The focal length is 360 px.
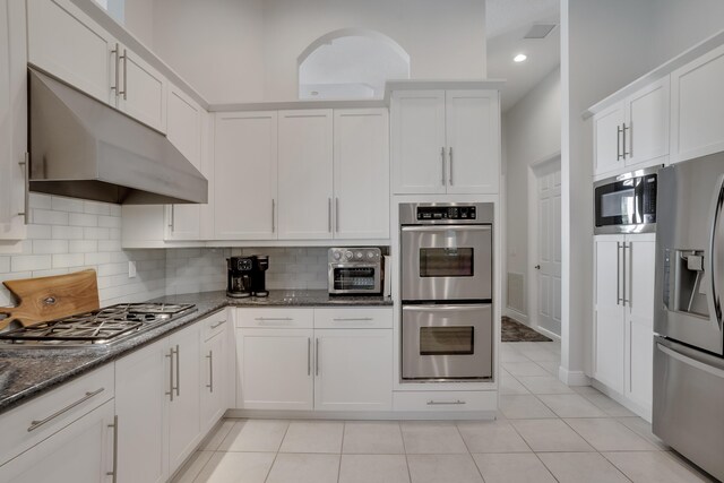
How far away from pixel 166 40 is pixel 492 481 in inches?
156

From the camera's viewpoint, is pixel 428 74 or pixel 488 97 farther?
pixel 428 74

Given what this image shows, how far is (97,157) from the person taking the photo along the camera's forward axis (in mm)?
1436

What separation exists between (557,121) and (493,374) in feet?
12.0

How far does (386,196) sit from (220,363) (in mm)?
1730

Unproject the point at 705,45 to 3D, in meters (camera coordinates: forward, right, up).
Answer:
(2.11, 2.03, 1.16)

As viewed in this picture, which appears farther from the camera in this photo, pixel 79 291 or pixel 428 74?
pixel 428 74

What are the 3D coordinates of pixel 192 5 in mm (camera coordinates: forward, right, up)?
(3027, -1436, 2008)

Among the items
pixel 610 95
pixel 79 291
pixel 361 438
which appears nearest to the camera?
pixel 79 291

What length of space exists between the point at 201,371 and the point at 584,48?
4.12 metres

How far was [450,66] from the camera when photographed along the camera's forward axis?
3158mm

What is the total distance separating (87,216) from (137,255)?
1.72 ft

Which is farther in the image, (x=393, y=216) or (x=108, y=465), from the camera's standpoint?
(x=393, y=216)

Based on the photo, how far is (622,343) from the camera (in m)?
2.75

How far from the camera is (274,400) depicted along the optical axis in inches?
105

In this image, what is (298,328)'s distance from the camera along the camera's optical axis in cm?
265

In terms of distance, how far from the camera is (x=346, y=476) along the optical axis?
2053 mm

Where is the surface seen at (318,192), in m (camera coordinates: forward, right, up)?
(2.88, -0.35, 0.39)

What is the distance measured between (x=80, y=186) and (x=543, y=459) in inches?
122

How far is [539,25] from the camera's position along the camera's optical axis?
153 inches

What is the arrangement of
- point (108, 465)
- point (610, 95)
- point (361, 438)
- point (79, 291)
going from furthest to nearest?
point (610, 95) → point (361, 438) → point (79, 291) → point (108, 465)

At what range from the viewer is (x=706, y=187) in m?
1.95

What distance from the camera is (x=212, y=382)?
93.0 inches
